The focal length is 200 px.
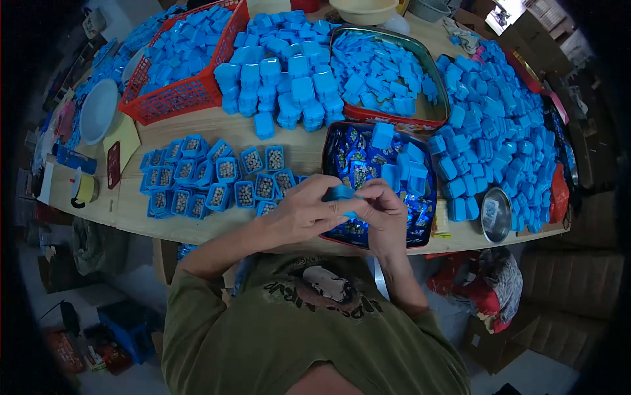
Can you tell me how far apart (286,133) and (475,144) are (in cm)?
54.5

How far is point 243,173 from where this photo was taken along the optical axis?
43.4 centimetres

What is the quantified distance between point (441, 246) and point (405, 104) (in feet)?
1.284

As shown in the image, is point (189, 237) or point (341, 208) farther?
point (189, 237)

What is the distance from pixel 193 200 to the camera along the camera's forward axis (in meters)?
0.400

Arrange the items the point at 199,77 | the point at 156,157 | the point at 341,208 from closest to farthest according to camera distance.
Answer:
the point at 341,208, the point at 199,77, the point at 156,157

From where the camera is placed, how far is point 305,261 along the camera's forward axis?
393 mm

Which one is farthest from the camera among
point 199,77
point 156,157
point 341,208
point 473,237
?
point 473,237

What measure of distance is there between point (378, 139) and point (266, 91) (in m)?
0.267

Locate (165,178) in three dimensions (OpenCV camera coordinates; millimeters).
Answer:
(-369, -57, 363)

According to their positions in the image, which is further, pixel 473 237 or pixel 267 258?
pixel 473 237

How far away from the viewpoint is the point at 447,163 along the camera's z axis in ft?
1.434

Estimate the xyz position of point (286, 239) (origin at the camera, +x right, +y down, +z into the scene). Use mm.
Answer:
(-50, 50, 272)

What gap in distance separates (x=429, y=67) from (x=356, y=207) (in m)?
0.592

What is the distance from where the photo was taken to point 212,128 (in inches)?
17.41

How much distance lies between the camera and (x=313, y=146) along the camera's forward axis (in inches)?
18.04

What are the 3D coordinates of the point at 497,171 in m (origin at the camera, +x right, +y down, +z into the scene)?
(0.534, -0.097, 0.439)

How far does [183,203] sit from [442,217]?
0.626 meters

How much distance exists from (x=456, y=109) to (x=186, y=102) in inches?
29.02

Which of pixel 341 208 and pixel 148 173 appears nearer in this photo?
pixel 341 208

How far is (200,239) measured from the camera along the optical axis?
40.3cm

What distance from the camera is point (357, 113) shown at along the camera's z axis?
426 millimetres

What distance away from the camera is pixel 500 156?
0.404 metres
